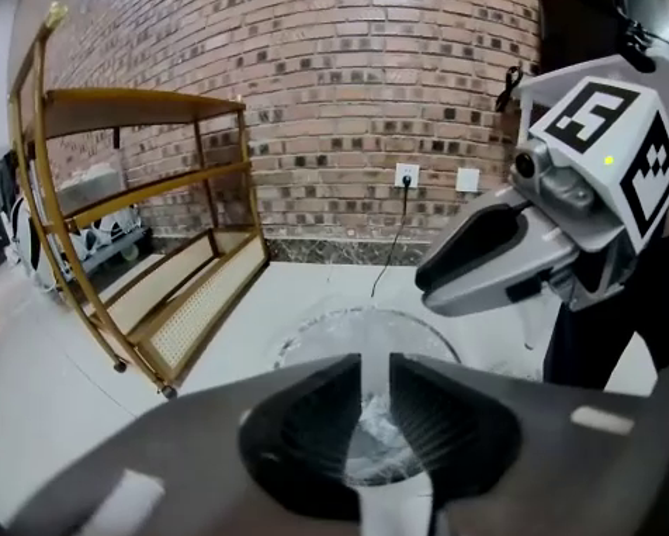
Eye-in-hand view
Distance between the wastebasket seen at <335, 324> and pixel <219, 110> please
Use inches.
=> 31.9 inches or so.
Determine whether the wastebasket seen at <335, 324> is positioned at a distance of less than 9 inches from the camera.
=> no
Tell me the distance from the viewpoint to pixel <482, 149>. Use inches.
=> Estimated at 23.7 inches.
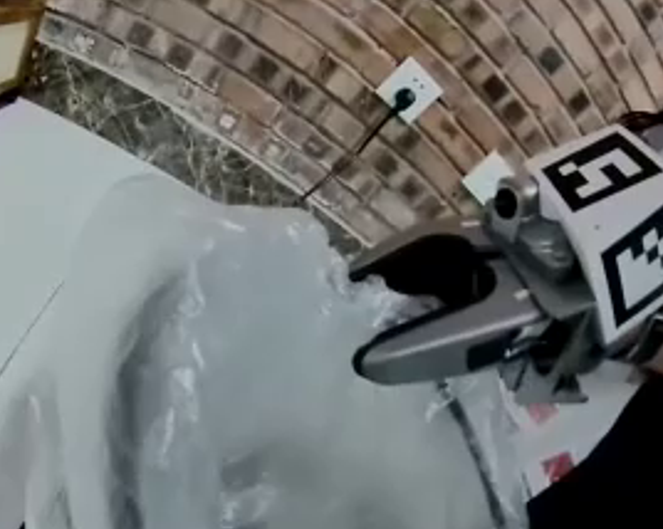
Distance between pixel <310, 198> and pixel <342, 181> please
Use inches.
=> 2.8 inches or so.
Determine whether pixel <139, 100> is positioned at a distance of less than 10 inches from the camera.
=> no
Tell me the distance from the viewpoint to pixel <8, 330>. Use inches.
=> Estimated at 11.1 inches.
